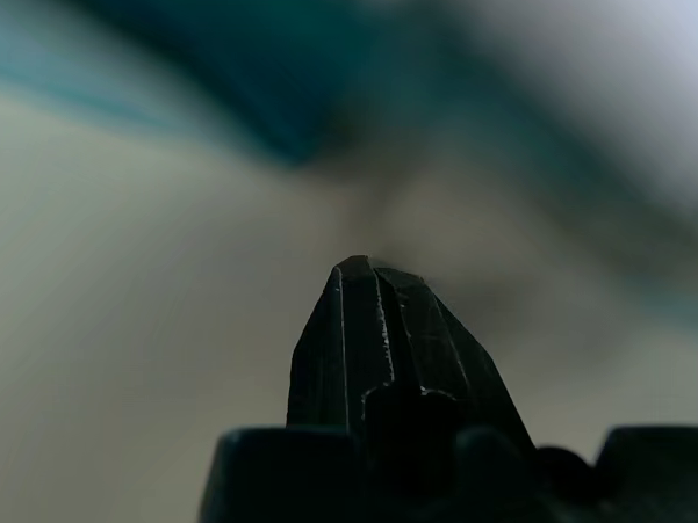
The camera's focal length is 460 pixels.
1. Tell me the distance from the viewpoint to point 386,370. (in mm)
63 millimeters
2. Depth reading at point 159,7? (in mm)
91 millimeters
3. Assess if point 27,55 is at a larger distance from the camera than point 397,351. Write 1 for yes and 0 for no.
1
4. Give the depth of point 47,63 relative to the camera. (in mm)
95 millimeters
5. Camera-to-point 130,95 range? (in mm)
98 millimeters
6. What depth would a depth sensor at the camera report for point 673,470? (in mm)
51 millimeters
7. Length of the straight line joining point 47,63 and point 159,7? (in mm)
28 millimeters
